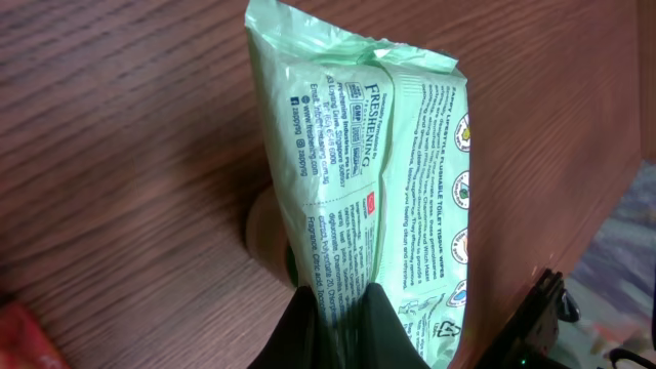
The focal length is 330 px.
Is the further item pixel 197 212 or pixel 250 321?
pixel 250 321

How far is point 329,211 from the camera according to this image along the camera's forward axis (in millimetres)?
76

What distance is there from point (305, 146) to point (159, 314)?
17.0 centimetres

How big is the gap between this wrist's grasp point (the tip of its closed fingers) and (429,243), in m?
0.04

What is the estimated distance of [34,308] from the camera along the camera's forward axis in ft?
0.52

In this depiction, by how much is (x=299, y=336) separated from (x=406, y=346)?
0.068 feet

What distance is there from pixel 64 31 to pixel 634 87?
0.82 meters

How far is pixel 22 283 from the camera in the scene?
0.507 ft

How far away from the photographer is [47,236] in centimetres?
15.8

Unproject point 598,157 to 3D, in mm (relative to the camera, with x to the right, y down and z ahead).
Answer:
(440, -46, 539)

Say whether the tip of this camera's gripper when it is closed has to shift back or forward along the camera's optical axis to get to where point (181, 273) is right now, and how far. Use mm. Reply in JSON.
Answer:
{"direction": "forward", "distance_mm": 99}

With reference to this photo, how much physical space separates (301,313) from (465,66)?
0.32 meters

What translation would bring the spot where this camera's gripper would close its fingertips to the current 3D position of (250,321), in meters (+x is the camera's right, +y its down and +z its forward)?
(-0.052, 0.058, 0.128)

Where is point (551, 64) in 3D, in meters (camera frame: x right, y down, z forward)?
(0.281, -0.153, 0.416)

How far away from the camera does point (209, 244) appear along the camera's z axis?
20.2 cm

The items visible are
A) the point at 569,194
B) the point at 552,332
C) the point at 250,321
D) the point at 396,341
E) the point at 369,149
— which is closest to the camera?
the point at 396,341

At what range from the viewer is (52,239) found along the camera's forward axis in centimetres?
15.9

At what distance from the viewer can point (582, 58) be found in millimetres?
464

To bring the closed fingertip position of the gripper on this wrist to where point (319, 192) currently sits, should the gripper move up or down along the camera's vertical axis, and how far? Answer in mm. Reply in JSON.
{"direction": "up", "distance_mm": 32}

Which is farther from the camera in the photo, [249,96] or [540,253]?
[540,253]

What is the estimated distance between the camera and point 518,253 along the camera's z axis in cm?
42.1

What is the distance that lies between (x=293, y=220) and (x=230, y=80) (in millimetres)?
147

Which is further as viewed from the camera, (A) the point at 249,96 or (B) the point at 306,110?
(A) the point at 249,96

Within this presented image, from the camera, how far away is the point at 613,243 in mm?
844

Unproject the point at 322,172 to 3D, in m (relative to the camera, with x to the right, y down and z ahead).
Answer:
(-0.002, -0.003, 0.075)

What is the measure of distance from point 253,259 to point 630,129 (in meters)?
0.74

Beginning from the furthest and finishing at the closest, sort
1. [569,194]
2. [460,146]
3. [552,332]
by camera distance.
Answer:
1. [569,194]
2. [552,332]
3. [460,146]
